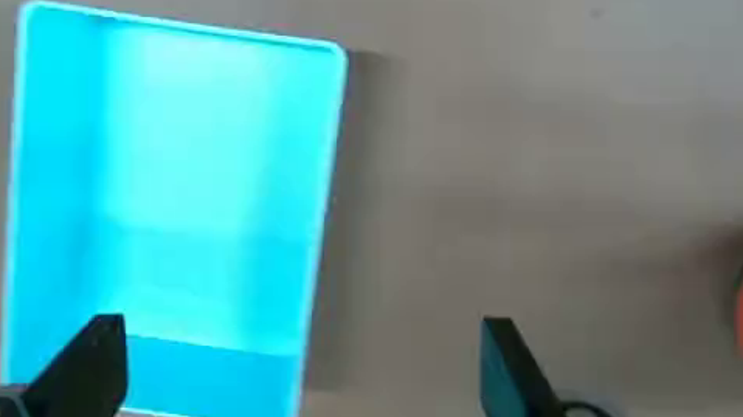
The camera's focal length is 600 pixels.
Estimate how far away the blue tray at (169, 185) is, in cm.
52.0
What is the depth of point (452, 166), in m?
0.55
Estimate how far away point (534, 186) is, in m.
0.55
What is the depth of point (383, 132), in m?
0.55
